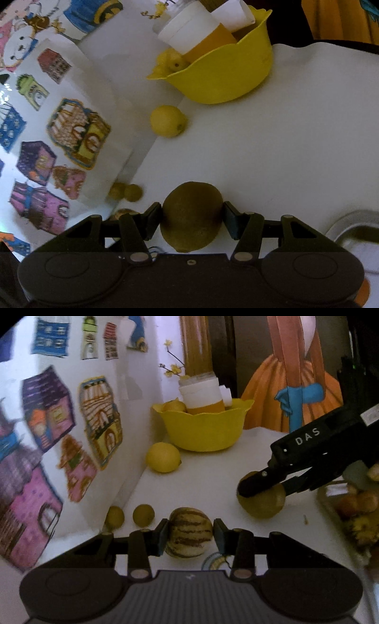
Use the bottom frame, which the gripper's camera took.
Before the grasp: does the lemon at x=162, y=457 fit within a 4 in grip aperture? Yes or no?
Yes
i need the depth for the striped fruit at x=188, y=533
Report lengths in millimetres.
136 mm
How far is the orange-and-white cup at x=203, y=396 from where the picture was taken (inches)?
12.5 in
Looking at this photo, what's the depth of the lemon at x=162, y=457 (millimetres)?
301 mm
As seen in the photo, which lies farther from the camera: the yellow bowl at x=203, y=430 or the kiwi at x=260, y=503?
The yellow bowl
